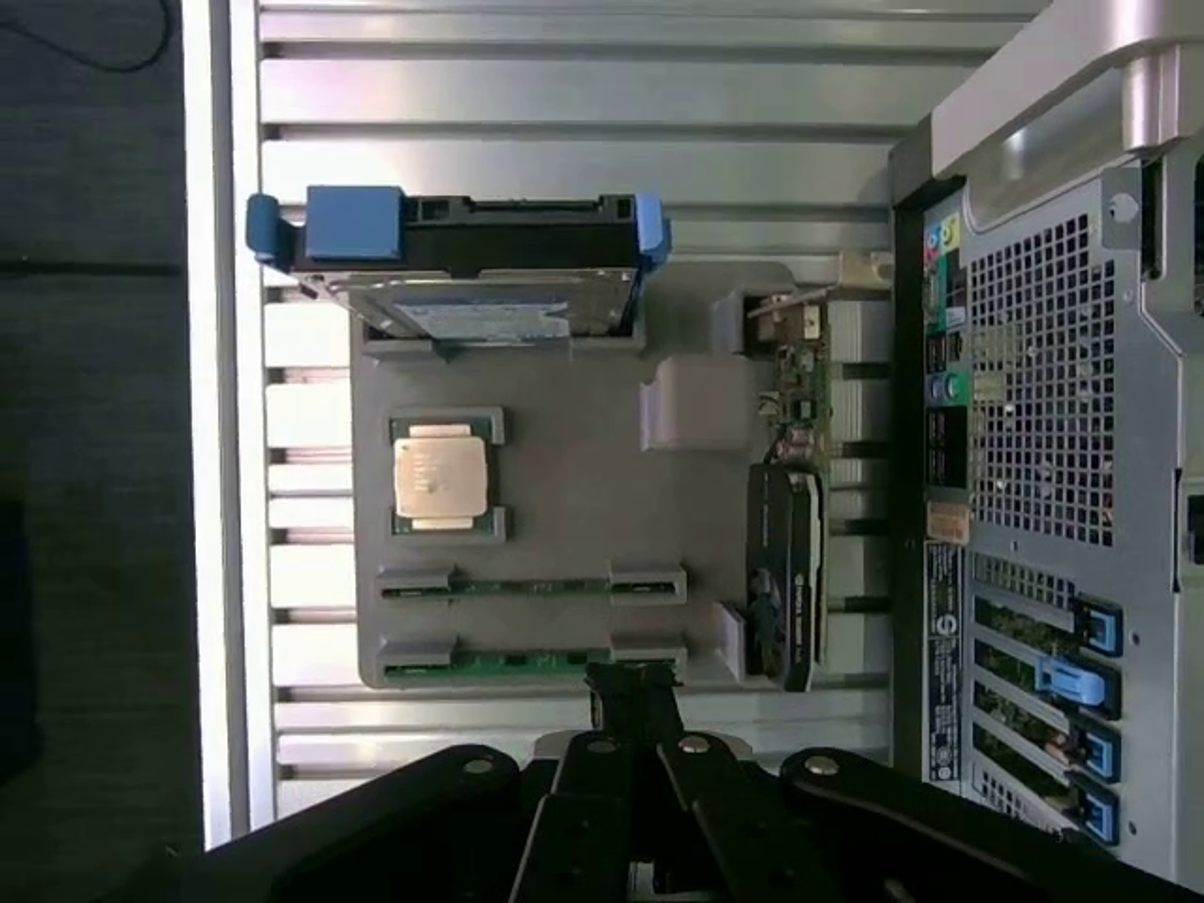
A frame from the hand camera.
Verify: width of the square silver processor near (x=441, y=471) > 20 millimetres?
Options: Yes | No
Yes
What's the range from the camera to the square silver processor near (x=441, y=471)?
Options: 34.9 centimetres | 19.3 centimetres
34.9 centimetres
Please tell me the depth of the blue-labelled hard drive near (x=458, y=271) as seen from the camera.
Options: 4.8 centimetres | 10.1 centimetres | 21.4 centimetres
21.4 centimetres
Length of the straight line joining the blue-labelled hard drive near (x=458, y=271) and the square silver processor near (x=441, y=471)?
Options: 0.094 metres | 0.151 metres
0.151 metres
